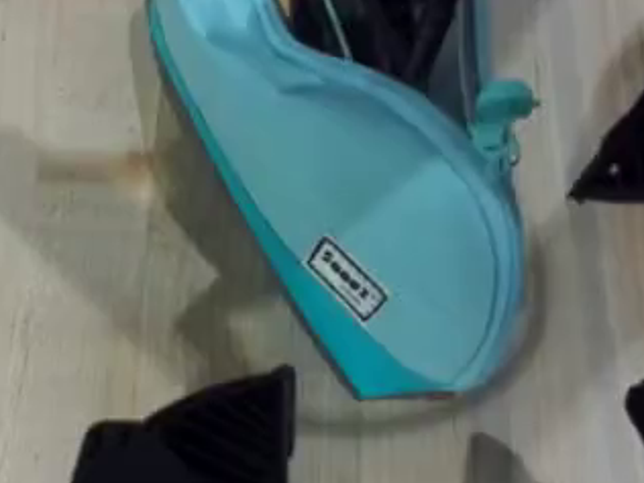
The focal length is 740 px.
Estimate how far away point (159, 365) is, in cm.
29.1
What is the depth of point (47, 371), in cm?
28.2
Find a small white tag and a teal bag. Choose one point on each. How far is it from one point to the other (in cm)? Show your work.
Small white tag: pixel (337, 270), depth ≈ 27.1 cm
Teal bag: pixel (369, 182), depth ≈ 25.1 cm
Gap in the image plane ≈ 2.9 cm
Depth gap = 27.1 - 25.1 = 2.0 cm
Straight-line distance = √(gap in the image plane² + depth gap²) = √(2.9² + 2.0²) = 3.5 cm
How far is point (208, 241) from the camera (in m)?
0.312
